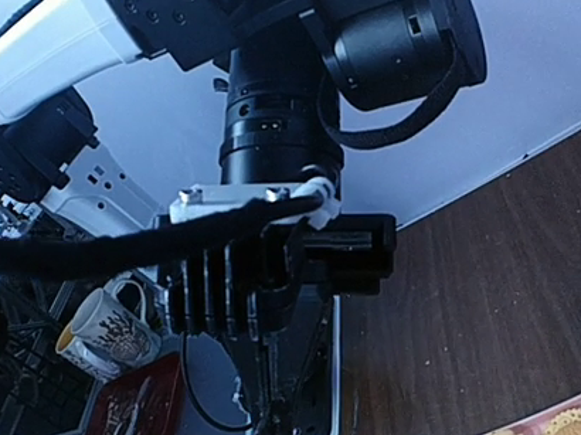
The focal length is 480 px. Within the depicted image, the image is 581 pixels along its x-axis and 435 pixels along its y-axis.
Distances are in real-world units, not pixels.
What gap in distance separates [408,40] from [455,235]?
0.387 meters

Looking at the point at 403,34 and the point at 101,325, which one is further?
the point at 101,325

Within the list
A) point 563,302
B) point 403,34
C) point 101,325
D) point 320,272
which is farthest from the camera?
point 101,325

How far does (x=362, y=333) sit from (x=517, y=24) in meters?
0.393

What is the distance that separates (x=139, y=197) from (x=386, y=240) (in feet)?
0.915

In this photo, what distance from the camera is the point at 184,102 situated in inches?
22.92

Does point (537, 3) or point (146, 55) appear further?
point (537, 3)

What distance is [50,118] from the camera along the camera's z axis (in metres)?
0.354

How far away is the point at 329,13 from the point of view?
7.25 inches

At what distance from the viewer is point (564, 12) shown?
455 millimetres

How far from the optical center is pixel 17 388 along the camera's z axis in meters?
2.514

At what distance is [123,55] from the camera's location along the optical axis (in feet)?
0.732

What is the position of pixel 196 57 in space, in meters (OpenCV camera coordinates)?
(-0.042, -0.070, 0.202)

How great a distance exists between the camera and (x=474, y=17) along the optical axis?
0.192 m

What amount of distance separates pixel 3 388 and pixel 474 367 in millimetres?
2957

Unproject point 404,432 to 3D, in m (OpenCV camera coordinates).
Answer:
(0.102, 0.195, 0.397)

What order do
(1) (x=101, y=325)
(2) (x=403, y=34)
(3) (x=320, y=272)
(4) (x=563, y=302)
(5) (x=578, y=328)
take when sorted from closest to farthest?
(2) (x=403, y=34) < (3) (x=320, y=272) < (5) (x=578, y=328) < (4) (x=563, y=302) < (1) (x=101, y=325)

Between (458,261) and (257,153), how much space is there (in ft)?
1.171

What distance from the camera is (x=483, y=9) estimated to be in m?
0.468

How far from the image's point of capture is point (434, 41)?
0.169 metres

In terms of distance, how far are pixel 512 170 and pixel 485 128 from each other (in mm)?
70

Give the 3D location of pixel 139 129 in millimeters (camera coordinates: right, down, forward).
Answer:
(-201, -116, 611)

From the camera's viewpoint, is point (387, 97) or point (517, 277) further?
point (517, 277)
